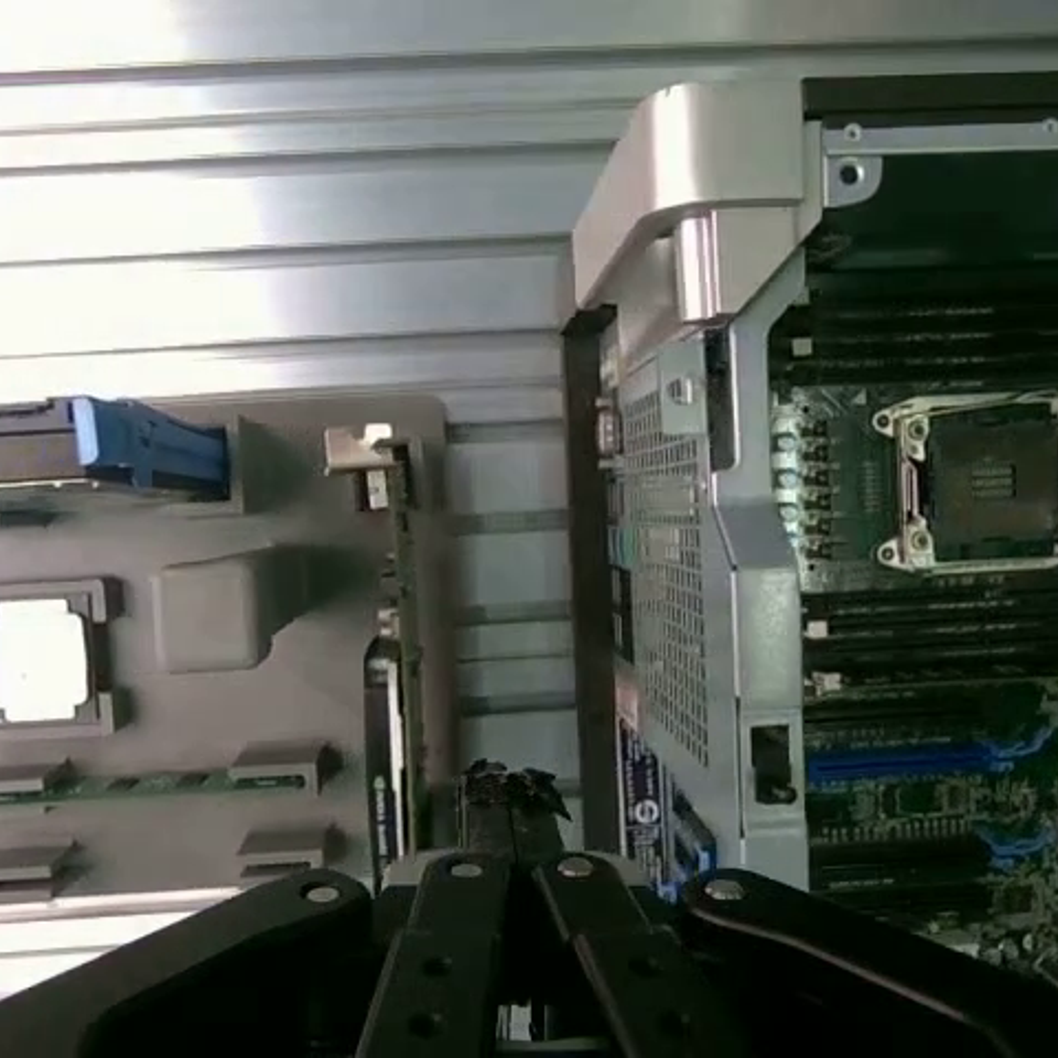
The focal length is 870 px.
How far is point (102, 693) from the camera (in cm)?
35.8
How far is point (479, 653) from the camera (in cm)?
38.1
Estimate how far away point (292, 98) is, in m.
0.370
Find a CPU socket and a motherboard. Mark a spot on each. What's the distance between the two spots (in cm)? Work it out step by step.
CPU socket: at (1001, 490), depth ≈ 36.4 cm
Motherboard: at (977, 417), depth ≈ 36.3 cm
Offset in the image plane ≈ 3.3 cm
Depth offset = 36.4 − 36.3 = 0.1 cm
Distance = √(offset in the image plane² + depth offset²) = √(3.3² + 0.1²) = 3.3 cm
